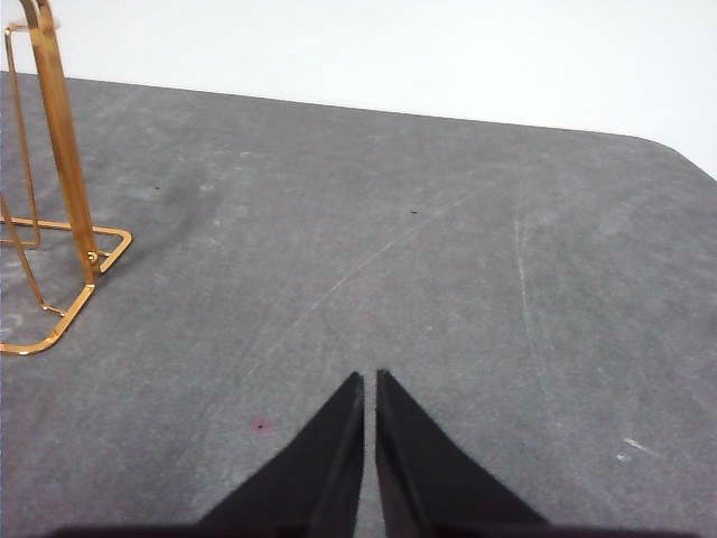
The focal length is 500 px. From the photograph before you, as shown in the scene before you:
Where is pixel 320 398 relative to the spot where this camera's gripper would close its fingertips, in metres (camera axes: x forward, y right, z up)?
(0.144, -0.026, -0.040)

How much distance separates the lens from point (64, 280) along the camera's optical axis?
323 millimetres

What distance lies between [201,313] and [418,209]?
22.6cm

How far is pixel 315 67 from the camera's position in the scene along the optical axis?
66.6 cm

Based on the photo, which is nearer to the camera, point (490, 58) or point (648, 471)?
point (648, 471)

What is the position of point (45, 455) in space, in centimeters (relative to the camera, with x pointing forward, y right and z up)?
(22.4, -14.2, -8.3)

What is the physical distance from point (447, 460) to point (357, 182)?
1.411 ft

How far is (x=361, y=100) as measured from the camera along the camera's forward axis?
2.257ft

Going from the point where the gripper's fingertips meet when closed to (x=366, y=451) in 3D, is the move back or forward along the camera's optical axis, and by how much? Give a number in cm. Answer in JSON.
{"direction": "forward", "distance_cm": 12.0}

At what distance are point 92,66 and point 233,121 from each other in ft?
0.764

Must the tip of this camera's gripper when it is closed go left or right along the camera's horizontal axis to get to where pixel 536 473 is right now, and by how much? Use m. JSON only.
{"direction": "right", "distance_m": 0.080}

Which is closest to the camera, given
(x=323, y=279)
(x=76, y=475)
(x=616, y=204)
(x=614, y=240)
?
(x=76, y=475)

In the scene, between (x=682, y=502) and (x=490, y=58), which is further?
(x=490, y=58)

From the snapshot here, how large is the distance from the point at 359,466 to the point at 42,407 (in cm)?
20.7

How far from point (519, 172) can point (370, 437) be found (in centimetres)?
40.1

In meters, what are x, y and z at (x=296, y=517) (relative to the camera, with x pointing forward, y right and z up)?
(0.068, -0.010, -0.033)

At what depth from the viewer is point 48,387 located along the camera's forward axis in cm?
25.4

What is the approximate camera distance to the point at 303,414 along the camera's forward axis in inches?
10.14

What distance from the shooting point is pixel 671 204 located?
53.1cm

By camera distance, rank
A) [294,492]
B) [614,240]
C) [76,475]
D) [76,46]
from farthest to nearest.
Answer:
[76,46]
[614,240]
[76,475]
[294,492]

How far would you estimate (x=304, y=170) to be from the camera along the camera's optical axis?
1.645 ft

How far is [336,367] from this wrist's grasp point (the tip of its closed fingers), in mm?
167

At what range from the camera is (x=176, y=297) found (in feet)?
1.055

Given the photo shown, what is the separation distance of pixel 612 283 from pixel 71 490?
371 mm

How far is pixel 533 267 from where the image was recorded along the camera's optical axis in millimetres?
400

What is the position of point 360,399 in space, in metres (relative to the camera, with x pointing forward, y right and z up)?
(0.106, -0.002, -0.028)

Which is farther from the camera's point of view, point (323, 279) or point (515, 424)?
point (323, 279)
